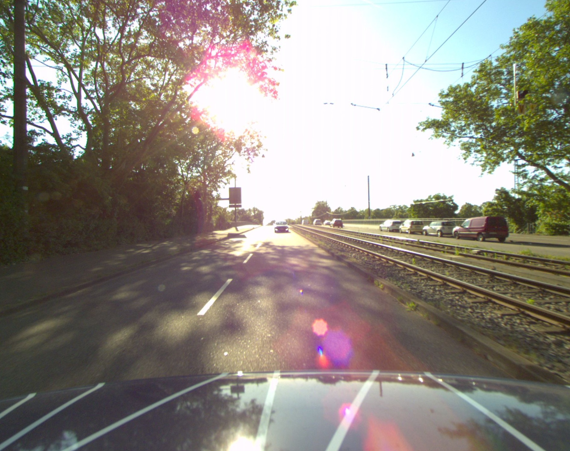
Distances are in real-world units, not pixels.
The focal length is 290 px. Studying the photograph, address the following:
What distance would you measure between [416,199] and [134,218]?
47.3 meters

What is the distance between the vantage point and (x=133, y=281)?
28.2 ft

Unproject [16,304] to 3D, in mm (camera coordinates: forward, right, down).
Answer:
(5805, -5493, 1606)

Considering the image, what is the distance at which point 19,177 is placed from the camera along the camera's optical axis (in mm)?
10738

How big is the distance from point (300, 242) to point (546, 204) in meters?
19.9

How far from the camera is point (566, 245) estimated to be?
1711 cm

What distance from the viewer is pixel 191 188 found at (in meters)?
32.3

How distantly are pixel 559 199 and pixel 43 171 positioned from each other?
32.8 metres

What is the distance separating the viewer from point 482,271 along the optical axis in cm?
842

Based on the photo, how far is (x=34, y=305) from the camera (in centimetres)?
579

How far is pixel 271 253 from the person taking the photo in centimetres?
1483

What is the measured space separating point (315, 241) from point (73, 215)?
44.1 ft

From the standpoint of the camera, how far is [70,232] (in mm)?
12579

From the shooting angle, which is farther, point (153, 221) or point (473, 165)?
point (473, 165)

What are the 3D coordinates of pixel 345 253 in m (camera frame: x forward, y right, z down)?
(13.29, 2.69, 1.25)

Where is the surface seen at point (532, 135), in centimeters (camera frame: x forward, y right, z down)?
(2066, 1697, -616)

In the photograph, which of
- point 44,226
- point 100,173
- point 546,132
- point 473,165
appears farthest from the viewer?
point 473,165

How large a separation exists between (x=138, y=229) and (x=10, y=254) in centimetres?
857

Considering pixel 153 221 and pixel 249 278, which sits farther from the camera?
pixel 153 221

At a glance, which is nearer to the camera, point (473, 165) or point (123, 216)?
point (123, 216)

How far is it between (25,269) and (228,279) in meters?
7.10

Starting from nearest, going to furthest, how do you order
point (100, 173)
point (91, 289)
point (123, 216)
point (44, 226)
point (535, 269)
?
point (91, 289) → point (535, 269) → point (44, 226) → point (100, 173) → point (123, 216)

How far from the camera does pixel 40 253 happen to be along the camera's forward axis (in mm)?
11172
